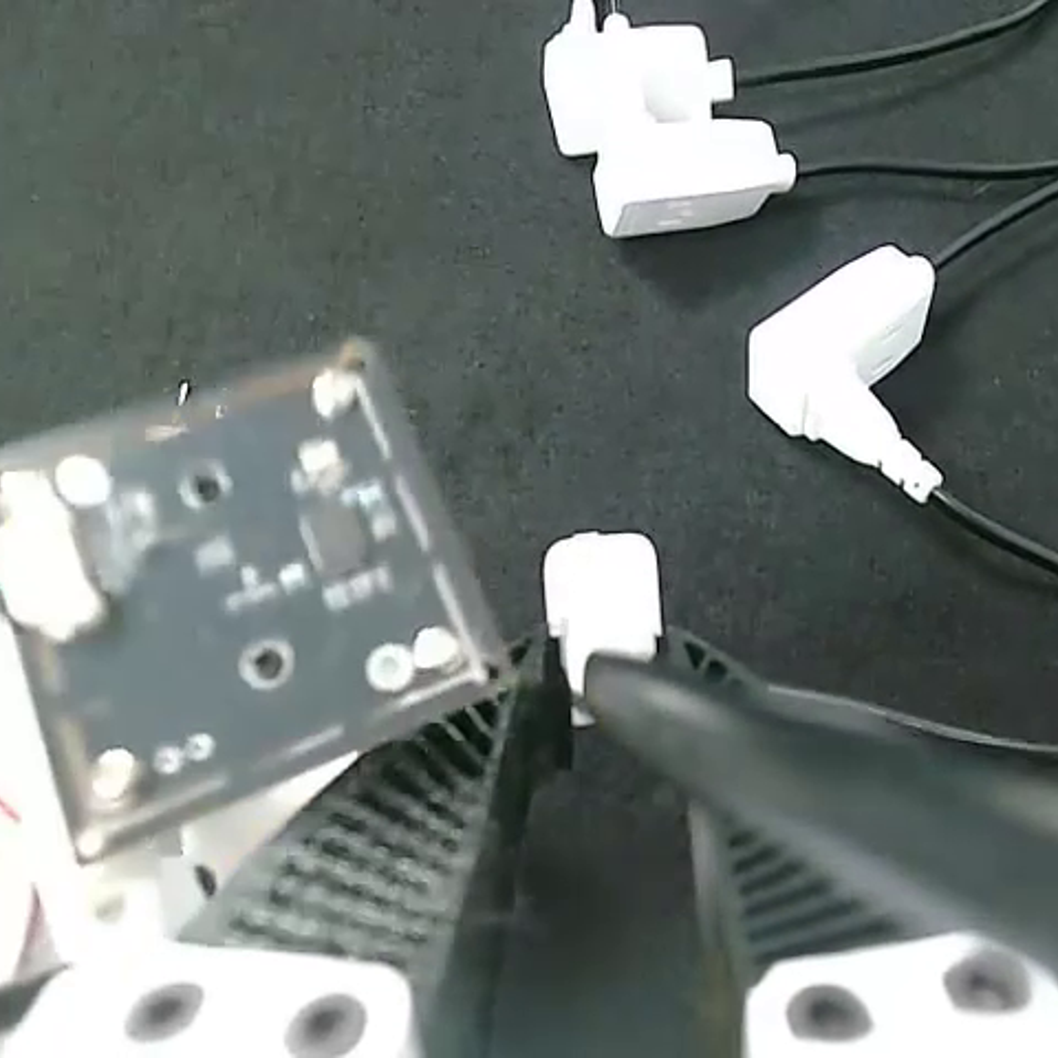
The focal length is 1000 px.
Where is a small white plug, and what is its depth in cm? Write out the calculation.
Pixel: (697, 175)
Opposite edges: (593, 182), (794, 172)
Apparent span = √((794 - 593)² + (182 - 172)²) = 201 px
True span ≈ 5.6 cm
Depth = focal length · true span / apparent span = 1000 · 5.6 / 201 = 27.9 cm
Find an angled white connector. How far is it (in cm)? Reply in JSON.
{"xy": [818, 353], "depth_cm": 24.6}
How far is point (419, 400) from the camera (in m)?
0.277
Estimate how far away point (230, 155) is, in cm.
32.1
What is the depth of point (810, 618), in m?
0.242
